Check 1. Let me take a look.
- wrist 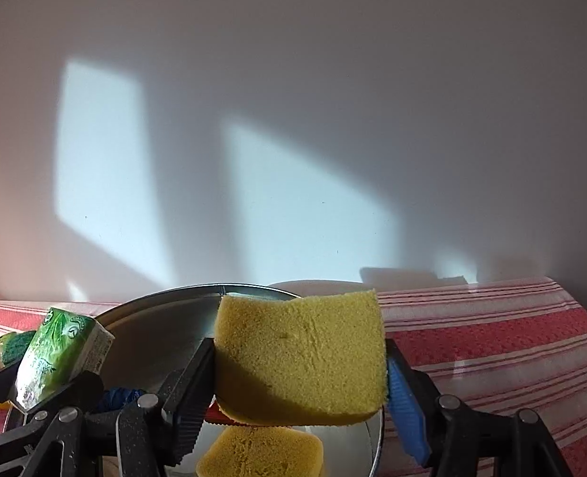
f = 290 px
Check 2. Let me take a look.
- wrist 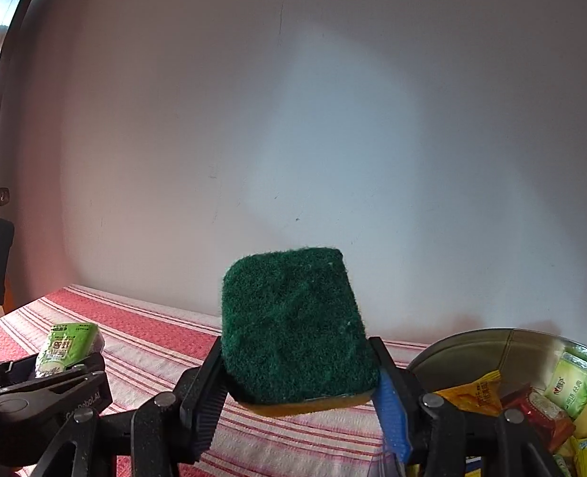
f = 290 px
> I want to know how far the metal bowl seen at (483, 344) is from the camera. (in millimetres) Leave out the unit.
197
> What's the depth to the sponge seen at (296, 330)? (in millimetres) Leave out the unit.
89
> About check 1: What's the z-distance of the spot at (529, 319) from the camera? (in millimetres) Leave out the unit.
250
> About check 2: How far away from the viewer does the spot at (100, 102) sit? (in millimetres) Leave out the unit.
396
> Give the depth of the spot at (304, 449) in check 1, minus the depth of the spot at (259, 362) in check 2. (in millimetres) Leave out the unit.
54
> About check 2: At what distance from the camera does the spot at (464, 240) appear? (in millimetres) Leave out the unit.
282
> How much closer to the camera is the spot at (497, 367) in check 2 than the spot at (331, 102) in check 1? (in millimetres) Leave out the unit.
88
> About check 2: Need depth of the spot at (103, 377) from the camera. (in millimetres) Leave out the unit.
116
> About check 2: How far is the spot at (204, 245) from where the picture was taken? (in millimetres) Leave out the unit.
378
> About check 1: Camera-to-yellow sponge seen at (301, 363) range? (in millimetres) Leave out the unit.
99
